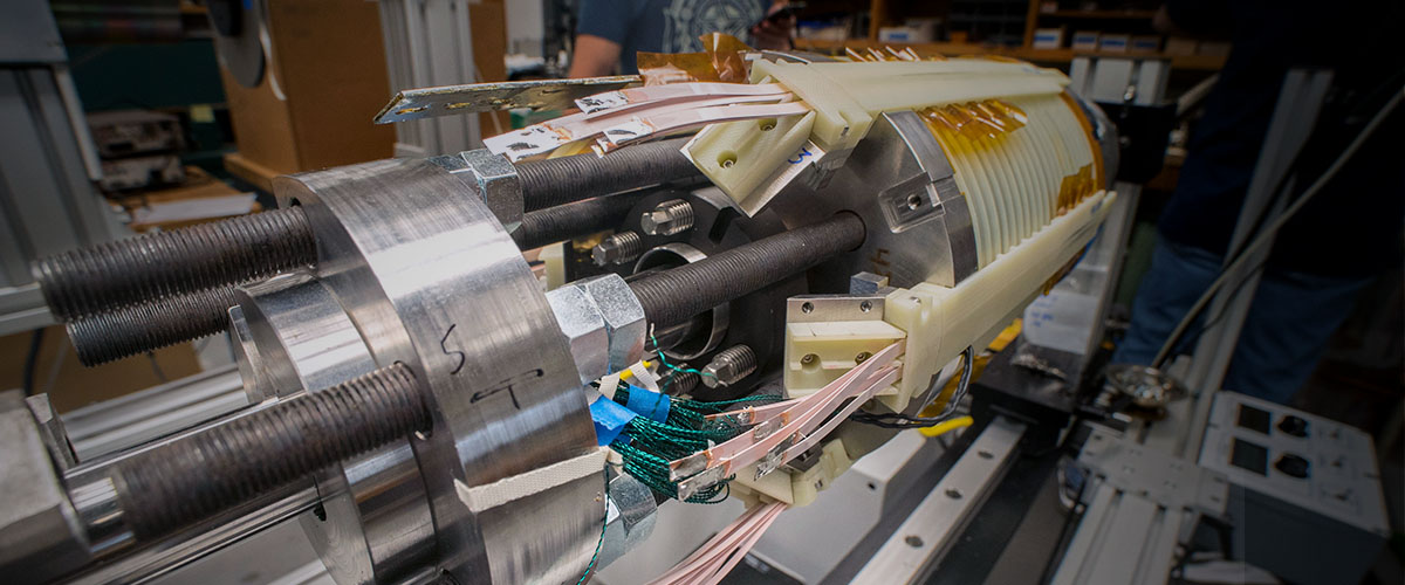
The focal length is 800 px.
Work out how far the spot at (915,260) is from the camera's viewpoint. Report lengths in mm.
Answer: Approximately 457 mm.
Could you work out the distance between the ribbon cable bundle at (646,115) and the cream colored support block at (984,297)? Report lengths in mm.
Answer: Approximately 235 mm.
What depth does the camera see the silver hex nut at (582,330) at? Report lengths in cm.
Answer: Approximately 30.7 cm.
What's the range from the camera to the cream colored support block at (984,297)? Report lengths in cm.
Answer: Approximately 47.1 cm.
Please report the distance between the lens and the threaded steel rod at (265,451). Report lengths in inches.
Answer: Approximately 10.3 in.
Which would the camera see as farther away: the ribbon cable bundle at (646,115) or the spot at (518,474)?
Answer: The ribbon cable bundle at (646,115).
